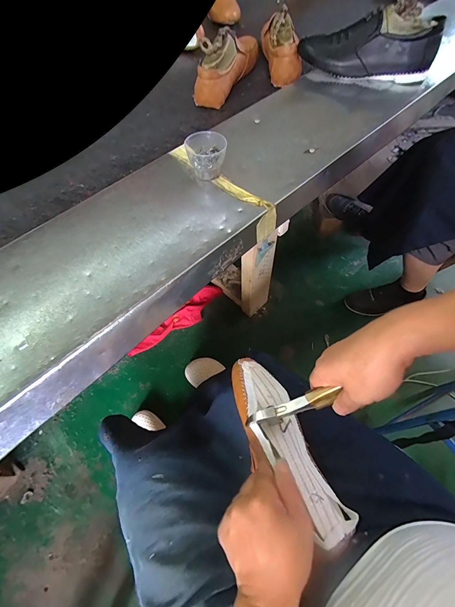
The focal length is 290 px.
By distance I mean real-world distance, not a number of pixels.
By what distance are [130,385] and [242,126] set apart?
2.816 ft

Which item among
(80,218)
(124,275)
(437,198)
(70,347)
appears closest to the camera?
(70,347)

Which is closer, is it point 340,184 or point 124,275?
point 124,275

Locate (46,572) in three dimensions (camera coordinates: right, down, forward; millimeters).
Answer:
(-480, 712, 772)

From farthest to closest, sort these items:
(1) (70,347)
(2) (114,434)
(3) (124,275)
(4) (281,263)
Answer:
1. (4) (281,263)
2. (2) (114,434)
3. (3) (124,275)
4. (1) (70,347)

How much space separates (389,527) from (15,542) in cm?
99.1

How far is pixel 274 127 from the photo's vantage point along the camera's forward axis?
55.8 centimetres

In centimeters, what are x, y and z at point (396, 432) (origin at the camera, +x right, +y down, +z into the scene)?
(40.0, 30.6, 69.2)

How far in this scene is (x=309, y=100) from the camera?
0.635 meters

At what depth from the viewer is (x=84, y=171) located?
56.6cm

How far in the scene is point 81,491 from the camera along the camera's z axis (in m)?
0.874

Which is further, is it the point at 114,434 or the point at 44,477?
the point at 44,477

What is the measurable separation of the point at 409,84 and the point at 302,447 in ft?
2.382

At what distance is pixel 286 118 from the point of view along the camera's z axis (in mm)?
578

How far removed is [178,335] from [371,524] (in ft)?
2.775

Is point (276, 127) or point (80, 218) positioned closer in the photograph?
point (80, 218)

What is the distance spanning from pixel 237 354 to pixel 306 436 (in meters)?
0.671

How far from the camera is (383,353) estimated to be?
0.260m

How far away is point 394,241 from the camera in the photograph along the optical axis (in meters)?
0.781

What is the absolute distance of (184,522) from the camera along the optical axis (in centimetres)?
37.8

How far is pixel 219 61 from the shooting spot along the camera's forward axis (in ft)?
1.979

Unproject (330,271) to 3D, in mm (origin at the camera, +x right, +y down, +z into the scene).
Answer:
(426, -132, 1210)

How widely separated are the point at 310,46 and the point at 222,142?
1.235 feet
